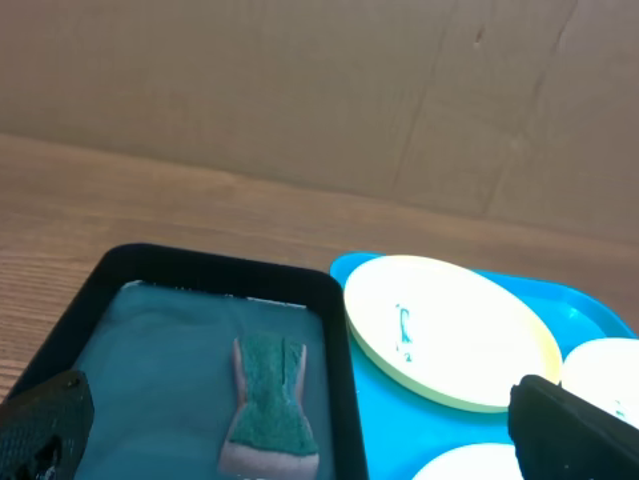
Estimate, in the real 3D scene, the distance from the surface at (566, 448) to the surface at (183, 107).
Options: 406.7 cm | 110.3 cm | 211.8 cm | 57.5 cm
57.5 cm

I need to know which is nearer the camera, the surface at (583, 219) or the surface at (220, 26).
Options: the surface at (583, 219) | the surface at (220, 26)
the surface at (220, 26)

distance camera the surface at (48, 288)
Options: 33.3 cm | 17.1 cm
33.3 cm

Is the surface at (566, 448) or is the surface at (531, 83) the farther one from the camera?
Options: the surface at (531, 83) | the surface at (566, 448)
the surface at (531, 83)

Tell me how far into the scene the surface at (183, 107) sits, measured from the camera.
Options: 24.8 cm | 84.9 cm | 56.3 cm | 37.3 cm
56.3 cm

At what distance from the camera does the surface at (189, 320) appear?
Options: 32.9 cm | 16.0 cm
32.9 cm

